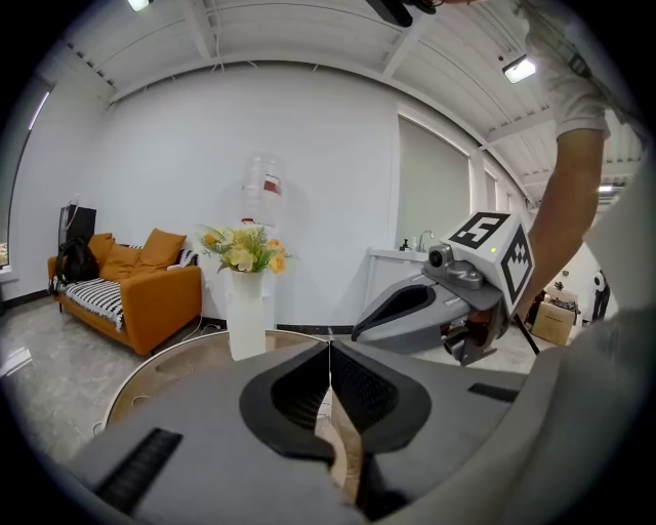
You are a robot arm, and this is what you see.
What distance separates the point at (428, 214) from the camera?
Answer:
It's about 1.56 m away.
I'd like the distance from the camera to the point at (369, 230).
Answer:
Maybe 1.32 m.
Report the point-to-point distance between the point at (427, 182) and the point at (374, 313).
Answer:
2.03 m or so.
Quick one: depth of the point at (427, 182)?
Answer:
Somewhere near 1.53 m.
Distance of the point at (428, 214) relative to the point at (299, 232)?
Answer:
Around 1.45 m.
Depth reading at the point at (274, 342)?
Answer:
Close to 0.46 m.
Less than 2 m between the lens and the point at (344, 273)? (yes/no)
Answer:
yes
